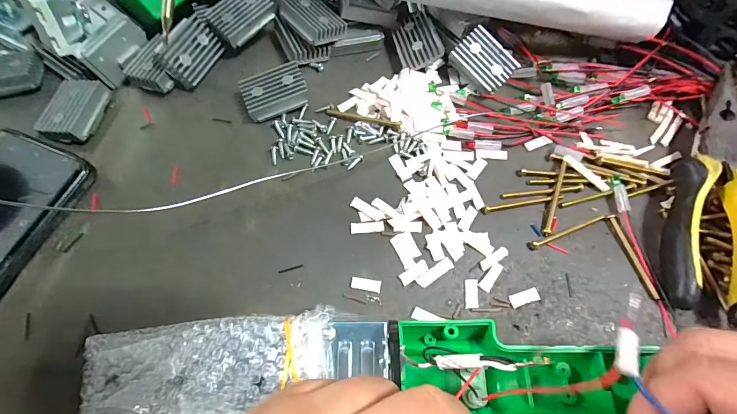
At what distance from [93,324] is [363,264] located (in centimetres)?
15.9

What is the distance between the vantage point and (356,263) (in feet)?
0.741

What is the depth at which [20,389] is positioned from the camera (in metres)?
0.192

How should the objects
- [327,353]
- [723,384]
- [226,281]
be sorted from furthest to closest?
[226,281], [327,353], [723,384]

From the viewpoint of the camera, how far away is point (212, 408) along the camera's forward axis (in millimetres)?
172

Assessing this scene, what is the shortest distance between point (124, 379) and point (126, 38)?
23.4 cm

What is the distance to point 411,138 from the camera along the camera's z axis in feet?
0.863

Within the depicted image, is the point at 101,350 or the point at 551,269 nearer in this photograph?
the point at 101,350

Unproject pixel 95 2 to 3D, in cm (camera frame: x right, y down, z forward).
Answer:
(-20.9, -15.6, 27.8)

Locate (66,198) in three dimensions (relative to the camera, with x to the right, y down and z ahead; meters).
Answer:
(-0.190, -0.006, 0.230)

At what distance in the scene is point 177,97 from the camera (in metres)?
0.278

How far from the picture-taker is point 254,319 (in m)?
0.190

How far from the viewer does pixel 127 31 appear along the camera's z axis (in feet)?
0.881

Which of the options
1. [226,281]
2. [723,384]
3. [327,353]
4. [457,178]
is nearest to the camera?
[723,384]

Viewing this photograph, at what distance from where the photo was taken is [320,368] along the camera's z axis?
0.173 m

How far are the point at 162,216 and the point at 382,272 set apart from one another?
0.489 ft

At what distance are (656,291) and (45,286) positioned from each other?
0.364 m

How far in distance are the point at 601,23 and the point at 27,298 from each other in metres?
0.417

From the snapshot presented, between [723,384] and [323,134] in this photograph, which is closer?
[723,384]

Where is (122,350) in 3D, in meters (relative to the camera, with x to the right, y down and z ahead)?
(-0.128, 0.075, 0.189)

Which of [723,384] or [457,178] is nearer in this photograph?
[723,384]

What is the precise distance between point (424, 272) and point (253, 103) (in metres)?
0.166

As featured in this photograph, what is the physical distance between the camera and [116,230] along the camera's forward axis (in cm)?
23.2
